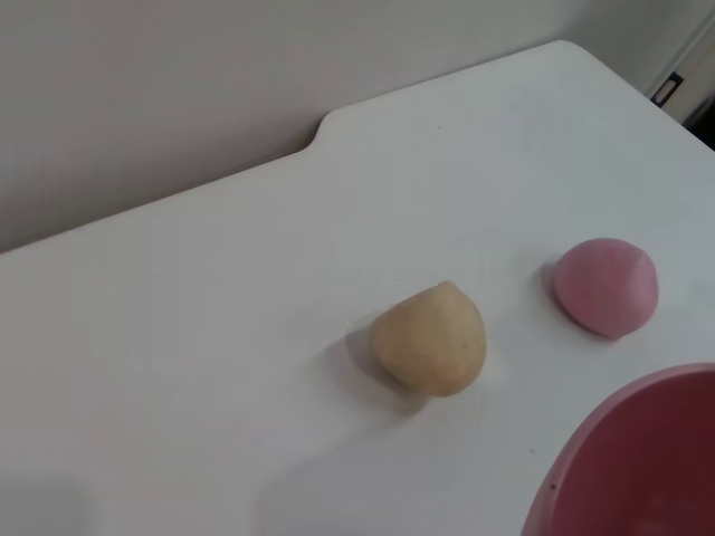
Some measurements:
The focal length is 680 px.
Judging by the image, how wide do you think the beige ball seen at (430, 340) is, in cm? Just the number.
5.3
